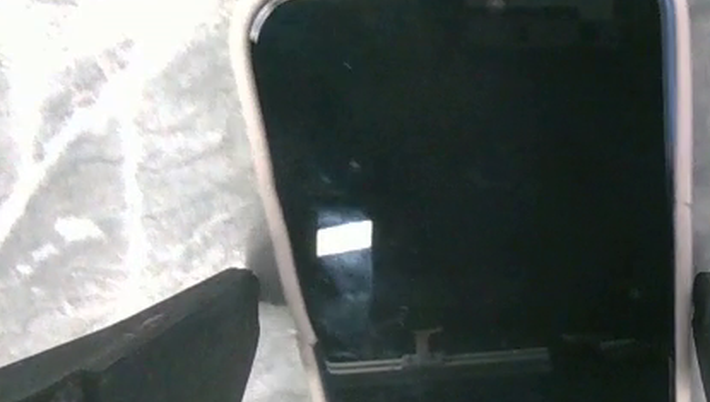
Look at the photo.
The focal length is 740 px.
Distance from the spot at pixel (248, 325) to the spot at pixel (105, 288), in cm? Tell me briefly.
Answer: Straight-line distance, the spot at pixel (105, 288) to the spot at pixel (248, 325): 3.6 cm.
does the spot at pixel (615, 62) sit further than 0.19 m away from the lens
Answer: No.
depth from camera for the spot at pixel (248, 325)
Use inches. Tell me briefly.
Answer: Seen from the camera, the spot at pixel (248, 325) lies at a depth of 5.9 in.
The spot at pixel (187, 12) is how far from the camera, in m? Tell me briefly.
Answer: Relative to the camera, the spot at pixel (187, 12) sits at a depth of 0.142 m.
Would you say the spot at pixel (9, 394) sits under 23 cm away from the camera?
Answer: Yes.
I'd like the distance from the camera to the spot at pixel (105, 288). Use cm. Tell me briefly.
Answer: Relative to the camera, the spot at pixel (105, 288) sits at a depth of 16.7 cm.
